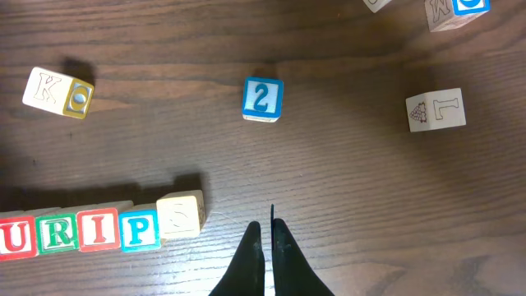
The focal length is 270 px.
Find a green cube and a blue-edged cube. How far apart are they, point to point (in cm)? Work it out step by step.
Green cube: at (57, 234), depth ≈ 19.5 cm
Blue-edged cube: at (137, 220), depth ≈ 19.8 cm
Offset in the image plane ≈ 5.9 cm
Depth offset = 19.8 - 19.5 = 0.3 cm
Straight-line distance = √(offset in the image plane² + depth offset²) = √(5.9² + 0.3²) = 5.9 cm
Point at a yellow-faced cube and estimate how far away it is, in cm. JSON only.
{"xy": [182, 215], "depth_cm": 20.0}
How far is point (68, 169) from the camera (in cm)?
22.7
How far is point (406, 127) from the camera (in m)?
0.240
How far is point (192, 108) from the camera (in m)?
0.232
